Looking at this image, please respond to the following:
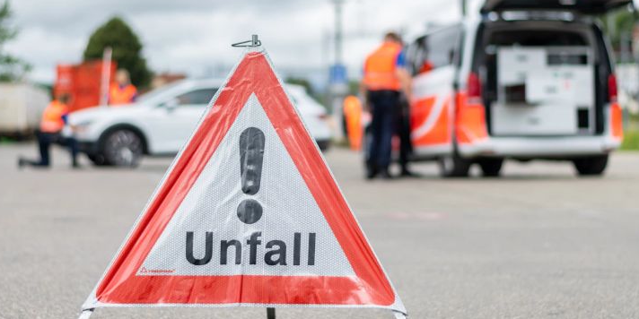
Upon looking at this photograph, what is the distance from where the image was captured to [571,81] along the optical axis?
49.6ft

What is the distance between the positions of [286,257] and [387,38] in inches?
443

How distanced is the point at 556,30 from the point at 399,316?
11.6m

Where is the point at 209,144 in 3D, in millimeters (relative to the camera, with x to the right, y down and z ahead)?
(-415, -56, 4206)

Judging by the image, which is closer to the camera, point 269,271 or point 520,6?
point 269,271

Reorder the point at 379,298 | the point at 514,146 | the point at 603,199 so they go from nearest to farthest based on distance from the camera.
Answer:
the point at 379,298 < the point at 603,199 < the point at 514,146

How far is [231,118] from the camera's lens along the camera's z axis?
13.9 ft

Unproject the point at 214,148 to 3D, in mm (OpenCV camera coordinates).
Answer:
(-398, -42, 4206)

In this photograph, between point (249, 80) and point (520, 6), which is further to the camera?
point (520, 6)

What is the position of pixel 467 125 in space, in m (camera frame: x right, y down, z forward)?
(1.95, -0.46, 14.78)

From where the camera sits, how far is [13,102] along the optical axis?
56652mm

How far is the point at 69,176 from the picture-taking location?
55.0 feet

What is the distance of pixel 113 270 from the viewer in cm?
397

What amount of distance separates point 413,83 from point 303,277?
1268cm

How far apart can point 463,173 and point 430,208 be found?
15.9 ft

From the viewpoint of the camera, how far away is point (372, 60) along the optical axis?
49.2 feet

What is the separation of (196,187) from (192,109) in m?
15.7

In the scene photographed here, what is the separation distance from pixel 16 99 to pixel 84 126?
38.6 m

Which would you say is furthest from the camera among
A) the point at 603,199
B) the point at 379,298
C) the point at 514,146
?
the point at 514,146

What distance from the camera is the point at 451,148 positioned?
1512cm

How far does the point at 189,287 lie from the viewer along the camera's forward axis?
4017 millimetres

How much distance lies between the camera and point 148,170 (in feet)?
62.7

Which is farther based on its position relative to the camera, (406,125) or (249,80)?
(406,125)
